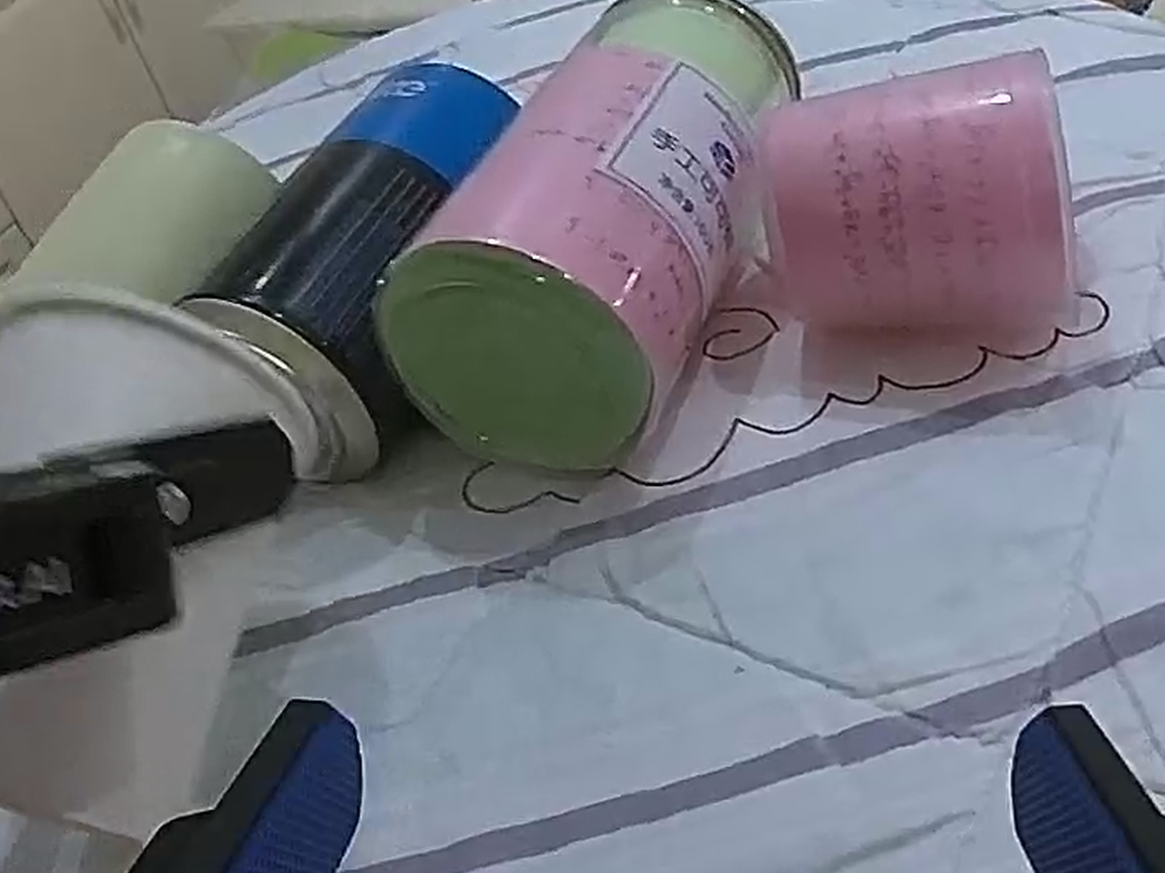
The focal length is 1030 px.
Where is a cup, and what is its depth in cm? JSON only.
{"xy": [916, 203], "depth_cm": 20.9}
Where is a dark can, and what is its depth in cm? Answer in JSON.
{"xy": [299, 286], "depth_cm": 21.9}
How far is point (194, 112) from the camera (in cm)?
187.0
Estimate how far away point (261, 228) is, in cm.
23.2
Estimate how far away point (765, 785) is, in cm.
16.8
